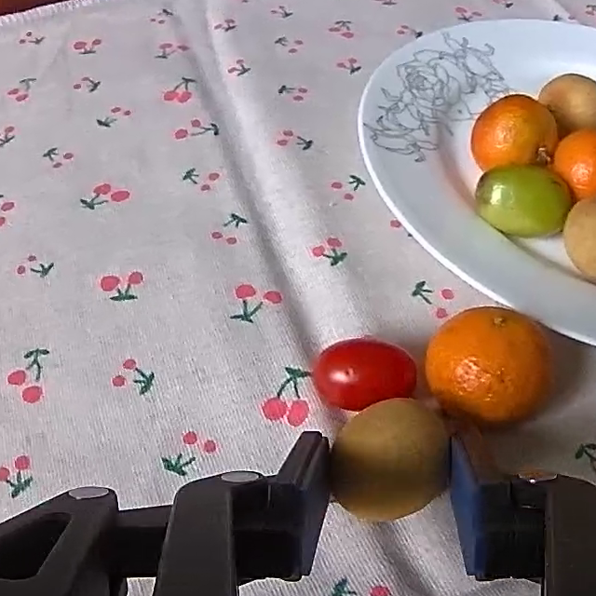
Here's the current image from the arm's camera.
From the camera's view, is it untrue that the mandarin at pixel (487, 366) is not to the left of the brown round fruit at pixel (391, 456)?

no

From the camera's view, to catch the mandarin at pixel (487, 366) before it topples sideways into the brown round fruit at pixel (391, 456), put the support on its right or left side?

left

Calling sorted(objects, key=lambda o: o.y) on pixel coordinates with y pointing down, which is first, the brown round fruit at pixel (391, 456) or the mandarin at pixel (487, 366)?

the mandarin

